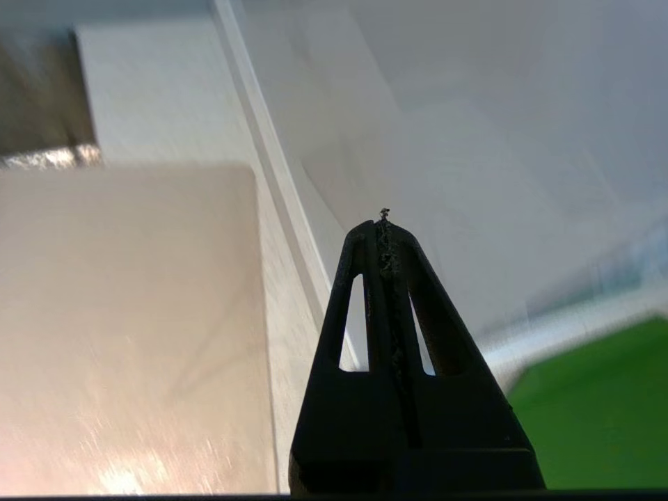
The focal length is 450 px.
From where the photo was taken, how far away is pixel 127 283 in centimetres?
42.0

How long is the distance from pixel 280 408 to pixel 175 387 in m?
0.093

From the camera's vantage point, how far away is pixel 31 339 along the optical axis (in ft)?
1.266

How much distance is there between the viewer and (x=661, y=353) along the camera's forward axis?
1.599 ft

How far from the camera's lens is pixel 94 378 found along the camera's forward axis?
1.249ft

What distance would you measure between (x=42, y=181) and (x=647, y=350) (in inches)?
25.79

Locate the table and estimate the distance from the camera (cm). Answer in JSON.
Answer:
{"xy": [290, 292], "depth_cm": 44.4}

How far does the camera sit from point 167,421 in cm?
37.6

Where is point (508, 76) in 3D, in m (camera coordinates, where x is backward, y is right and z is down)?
(-0.381, 0.148, -0.148)

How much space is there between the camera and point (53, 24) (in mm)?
543

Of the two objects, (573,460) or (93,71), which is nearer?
(573,460)

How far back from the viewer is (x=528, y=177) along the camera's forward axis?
1.254 ft

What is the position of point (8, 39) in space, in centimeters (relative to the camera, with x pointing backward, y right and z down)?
(-53.5, -38.9, -25.2)

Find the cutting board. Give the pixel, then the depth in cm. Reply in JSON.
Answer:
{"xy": [106, 326], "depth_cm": 40.1}

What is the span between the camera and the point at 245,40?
1.708 feet

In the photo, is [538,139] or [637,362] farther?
[637,362]

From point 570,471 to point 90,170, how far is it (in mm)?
556

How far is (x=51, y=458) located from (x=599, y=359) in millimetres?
500

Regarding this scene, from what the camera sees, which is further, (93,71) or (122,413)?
(93,71)
